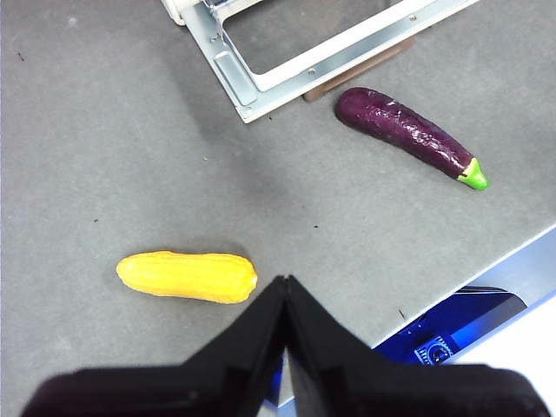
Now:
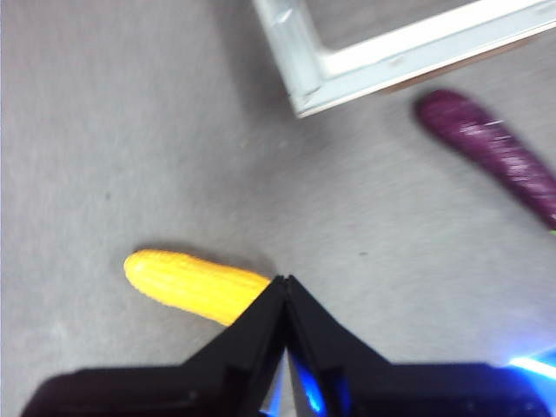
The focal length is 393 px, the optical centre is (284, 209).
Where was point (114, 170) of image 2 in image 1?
[99, 198]
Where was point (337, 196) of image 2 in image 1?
[288, 185]
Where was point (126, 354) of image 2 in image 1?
[127, 352]
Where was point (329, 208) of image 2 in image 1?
[283, 195]
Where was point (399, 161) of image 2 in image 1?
[331, 150]
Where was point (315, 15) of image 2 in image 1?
[247, 55]
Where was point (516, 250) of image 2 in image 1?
[435, 200]
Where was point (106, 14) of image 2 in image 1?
[79, 79]
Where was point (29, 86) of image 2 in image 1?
[19, 144]
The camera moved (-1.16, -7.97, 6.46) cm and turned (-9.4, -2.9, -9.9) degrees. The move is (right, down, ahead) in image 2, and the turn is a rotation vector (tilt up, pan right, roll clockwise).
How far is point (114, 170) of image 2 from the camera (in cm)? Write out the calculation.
Same point in image 1: (99, 198)
Lens distortion: small
Without the rotation = (99, 198) rotated by (9.4, 2.9, 9.9) degrees = (129, 104)
Disparity in y = 104 - 170 = -66 px
Pixels from centre = 104 - 209 = -105 px
Depth = (focal length * move down - pixels from centre * move ahead) / disparity = (393 * (-7.97) - (-105) * 6.46) / (-66) = (-3132.21 - (-678.3)) / (-66) = -2453.91 / (-66) = 37.2 cm
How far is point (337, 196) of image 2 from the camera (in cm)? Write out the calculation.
Same point in image 1: (288, 185)
Lens distortion: small
Without the rotation = (288, 185) rotated by (9.4, 2.9, 9.9) degrees = (318, 122)
Disparity in y = 122 - 196 = -74 px
Pixels from centre = 122 - 209 = -87 px
Depth = (focal length * move down - pixels from centre * move ahead) / disparity = (393 * (-7.97) - (-87) * 6.46) / (-74) = (-3132.21 - (-562.02)) / (-74) = -2570.19 / (-74) = 34.7 cm
